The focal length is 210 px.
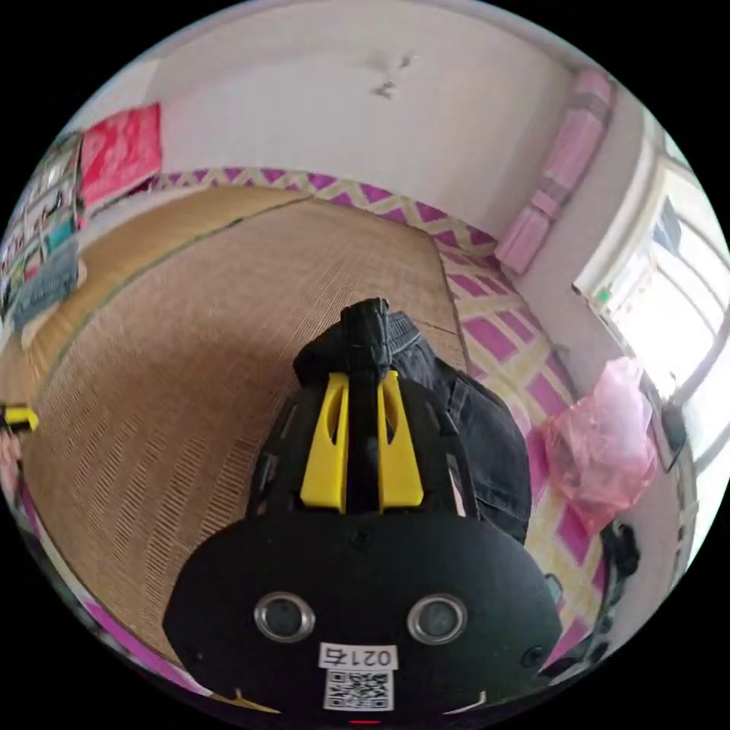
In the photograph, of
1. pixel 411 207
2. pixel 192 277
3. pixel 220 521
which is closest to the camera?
pixel 220 521

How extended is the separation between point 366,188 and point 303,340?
7.281 feet

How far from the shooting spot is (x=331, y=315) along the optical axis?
62.7 centimetres

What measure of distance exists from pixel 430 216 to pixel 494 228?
737mm

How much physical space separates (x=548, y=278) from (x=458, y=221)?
1.14 m

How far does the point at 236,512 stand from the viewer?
0.829ft

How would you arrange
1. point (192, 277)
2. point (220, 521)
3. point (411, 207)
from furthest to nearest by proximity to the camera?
point (411, 207)
point (192, 277)
point (220, 521)

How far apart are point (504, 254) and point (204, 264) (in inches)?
91.53

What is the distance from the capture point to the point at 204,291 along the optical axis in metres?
0.53

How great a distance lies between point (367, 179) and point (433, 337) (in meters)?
2.13

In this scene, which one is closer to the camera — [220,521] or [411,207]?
[220,521]

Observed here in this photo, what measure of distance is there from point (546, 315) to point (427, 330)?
1.30 meters

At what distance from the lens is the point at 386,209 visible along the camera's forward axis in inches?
74.64

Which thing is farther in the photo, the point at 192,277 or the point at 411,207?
the point at 411,207

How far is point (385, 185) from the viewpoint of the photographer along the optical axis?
172.5 centimetres

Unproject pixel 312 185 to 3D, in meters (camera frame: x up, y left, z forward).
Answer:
(2.023, 0.584, 1.769)

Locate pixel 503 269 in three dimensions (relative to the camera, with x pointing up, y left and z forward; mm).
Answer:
(1150, -1539, 1971)

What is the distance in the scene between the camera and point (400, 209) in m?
1.88

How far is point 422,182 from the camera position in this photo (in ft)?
5.42

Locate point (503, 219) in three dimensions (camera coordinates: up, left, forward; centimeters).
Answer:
(166.2, -148.6, 171.1)

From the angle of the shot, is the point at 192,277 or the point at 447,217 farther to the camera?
the point at 447,217

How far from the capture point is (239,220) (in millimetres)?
935
